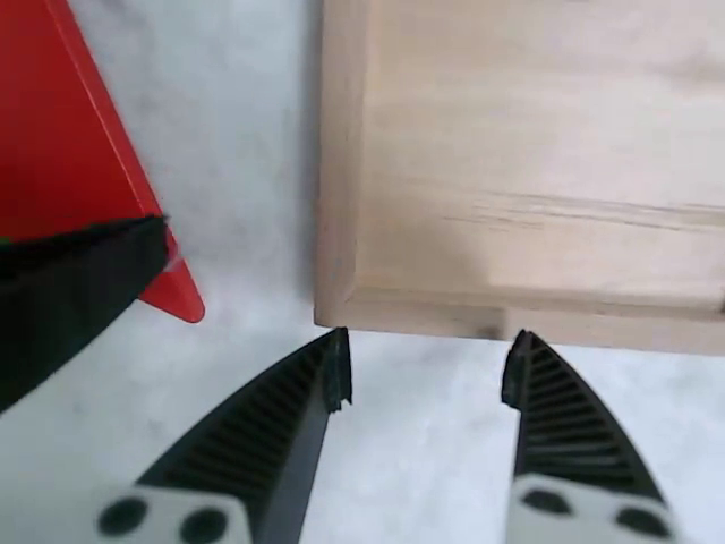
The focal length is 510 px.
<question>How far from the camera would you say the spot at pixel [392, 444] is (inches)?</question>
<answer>6.0</answer>
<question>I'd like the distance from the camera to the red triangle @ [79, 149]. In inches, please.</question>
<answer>4.8</answer>
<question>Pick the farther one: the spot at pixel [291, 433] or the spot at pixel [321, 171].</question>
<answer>spot at pixel [321, 171]</answer>
